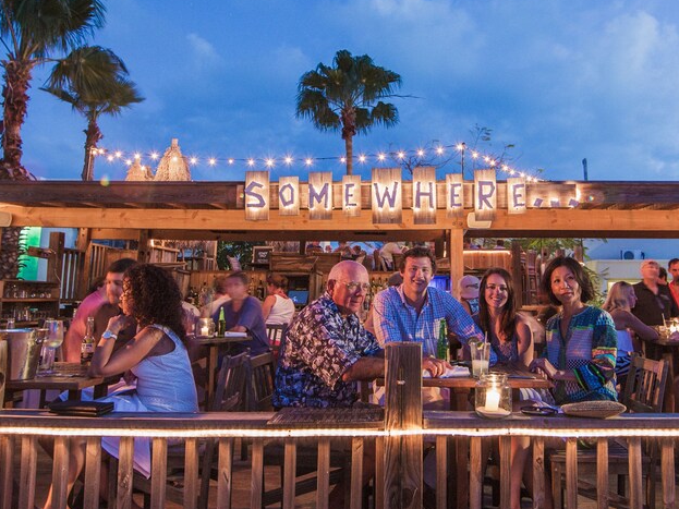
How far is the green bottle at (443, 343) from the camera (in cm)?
393.0
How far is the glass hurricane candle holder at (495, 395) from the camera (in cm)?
230.1
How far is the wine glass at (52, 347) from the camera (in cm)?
365.4
